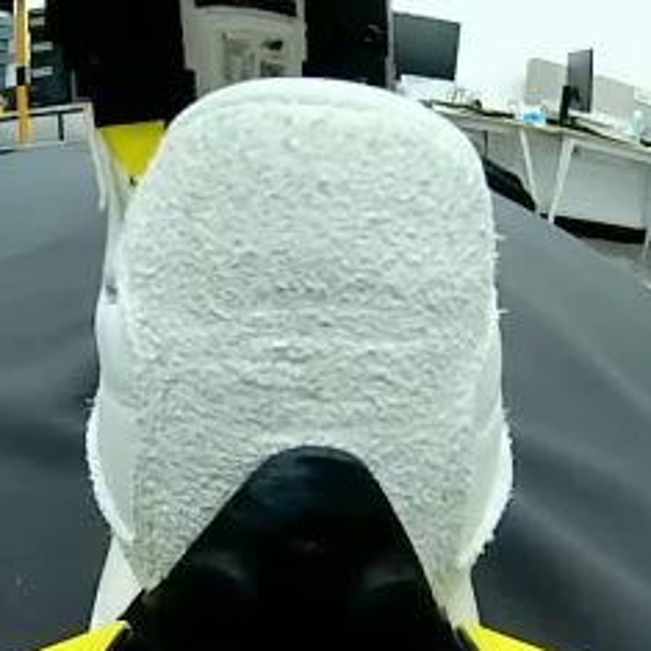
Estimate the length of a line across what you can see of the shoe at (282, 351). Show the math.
True size ≈ 6.0 cm
Edges: (97, 353), (501, 350)
Size in pixels = sqrt((501 - 97)^2 + (353 - 350)^2) = 404 px
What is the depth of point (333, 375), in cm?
7.8
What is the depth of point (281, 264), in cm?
7.4
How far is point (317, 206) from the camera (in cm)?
7.2
